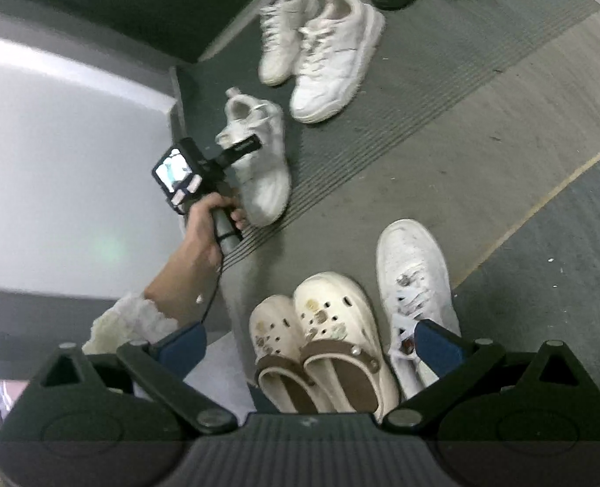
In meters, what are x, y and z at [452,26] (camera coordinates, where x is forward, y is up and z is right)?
(0.438, 0.391, 0.268)

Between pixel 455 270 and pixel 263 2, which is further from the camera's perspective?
pixel 263 2

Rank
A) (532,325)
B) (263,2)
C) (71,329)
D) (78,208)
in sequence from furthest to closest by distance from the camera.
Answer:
(263,2)
(78,208)
(71,329)
(532,325)

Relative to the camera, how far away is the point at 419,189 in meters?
0.467

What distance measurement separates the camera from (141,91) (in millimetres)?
833

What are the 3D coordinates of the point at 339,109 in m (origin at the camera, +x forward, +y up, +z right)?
(0.564, 0.248, 0.071)

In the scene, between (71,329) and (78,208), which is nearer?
(71,329)

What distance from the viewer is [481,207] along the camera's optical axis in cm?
40.2

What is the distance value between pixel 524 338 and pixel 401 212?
0.264m

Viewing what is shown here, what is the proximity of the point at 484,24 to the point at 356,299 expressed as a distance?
52.3cm

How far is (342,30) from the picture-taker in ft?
1.584

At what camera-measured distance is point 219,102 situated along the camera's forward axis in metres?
0.841

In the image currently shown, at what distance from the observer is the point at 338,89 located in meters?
0.539

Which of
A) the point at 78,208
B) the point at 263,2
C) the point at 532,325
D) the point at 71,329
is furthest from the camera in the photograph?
the point at 263,2

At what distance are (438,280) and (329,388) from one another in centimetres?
23.2

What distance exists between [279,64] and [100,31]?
1.985 feet

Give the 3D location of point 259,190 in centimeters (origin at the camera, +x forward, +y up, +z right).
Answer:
(59.9, 9.8, -7.6)

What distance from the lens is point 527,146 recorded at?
0.362m

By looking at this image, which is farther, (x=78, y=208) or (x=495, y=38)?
(x=78, y=208)

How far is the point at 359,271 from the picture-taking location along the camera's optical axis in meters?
0.517

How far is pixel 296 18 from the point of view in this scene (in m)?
0.620

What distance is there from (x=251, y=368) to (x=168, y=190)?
0.395 metres

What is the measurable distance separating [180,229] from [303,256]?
1.111 ft
